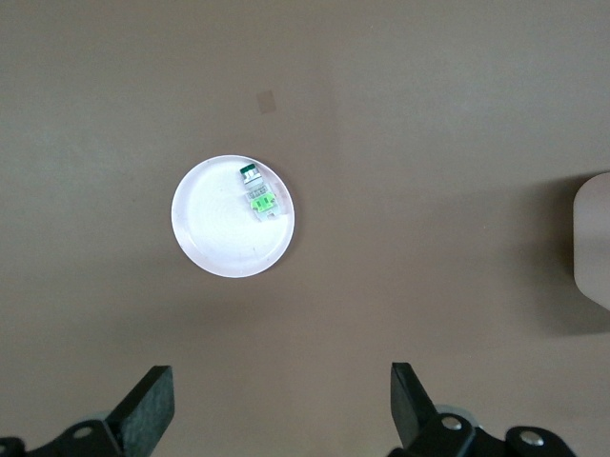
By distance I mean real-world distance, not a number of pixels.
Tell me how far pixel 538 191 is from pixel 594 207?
73 millimetres

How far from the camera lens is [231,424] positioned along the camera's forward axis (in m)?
0.631

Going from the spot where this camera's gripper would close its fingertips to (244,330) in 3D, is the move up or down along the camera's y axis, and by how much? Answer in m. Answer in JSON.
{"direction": "down", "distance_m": 0.098}

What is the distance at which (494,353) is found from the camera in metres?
0.601

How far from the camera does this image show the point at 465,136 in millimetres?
544

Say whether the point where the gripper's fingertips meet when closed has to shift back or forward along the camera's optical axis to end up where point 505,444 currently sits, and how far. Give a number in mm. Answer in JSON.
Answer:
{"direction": "back", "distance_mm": 64}

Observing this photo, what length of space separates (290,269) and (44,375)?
1.511ft

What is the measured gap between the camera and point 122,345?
24.02 inches

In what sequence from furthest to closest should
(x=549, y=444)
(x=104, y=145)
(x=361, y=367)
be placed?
(x=361, y=367) → (x=104, y=145) → (x=549, y=444)

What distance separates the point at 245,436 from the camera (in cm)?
63.5

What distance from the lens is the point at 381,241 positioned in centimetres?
57.3

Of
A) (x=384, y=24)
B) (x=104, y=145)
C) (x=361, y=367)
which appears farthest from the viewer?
(x=361, y=367)

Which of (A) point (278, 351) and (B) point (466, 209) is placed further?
(A) point (278, 351)

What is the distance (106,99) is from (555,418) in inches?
34.79

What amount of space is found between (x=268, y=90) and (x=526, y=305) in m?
0.523

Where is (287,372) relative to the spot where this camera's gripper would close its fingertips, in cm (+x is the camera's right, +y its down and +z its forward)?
(-2.4, 17.1, 44.9)

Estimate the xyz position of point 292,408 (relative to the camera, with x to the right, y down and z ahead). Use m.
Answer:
(-0.027, 0.300, 0.624)

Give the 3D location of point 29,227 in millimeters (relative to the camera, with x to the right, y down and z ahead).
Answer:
(-441, -9, 579)

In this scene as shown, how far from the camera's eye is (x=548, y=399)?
24.09 inches

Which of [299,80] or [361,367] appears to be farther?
[361,367]

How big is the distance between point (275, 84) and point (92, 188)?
0.323m

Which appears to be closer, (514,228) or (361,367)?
(514,228)

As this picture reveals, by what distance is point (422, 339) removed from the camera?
59.9 centimetres

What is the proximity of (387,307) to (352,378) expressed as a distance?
0.443 feet

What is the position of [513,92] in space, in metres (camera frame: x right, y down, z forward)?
(0.299, -0.204, 0.533)

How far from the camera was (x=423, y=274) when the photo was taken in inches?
22.87

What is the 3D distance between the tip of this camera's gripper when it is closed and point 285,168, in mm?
425
